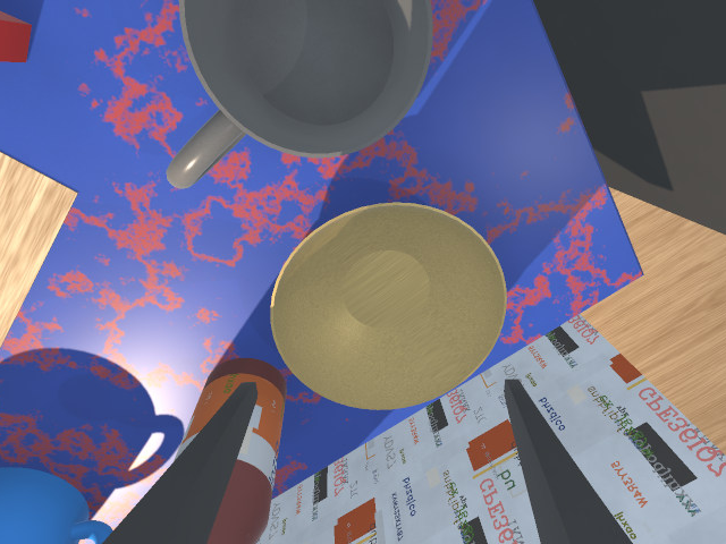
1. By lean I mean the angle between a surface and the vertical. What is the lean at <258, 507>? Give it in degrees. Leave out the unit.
23
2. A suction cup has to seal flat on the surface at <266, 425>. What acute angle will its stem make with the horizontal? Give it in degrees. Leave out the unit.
0
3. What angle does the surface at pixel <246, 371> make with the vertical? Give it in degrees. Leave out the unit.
1
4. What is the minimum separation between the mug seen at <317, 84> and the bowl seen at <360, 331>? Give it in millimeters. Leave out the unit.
31
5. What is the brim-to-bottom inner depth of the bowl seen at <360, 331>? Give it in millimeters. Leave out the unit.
30
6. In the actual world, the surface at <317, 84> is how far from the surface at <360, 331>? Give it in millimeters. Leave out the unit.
133
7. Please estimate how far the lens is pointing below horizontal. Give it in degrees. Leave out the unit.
65
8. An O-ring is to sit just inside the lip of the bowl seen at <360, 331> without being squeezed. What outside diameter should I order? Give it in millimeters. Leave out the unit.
118
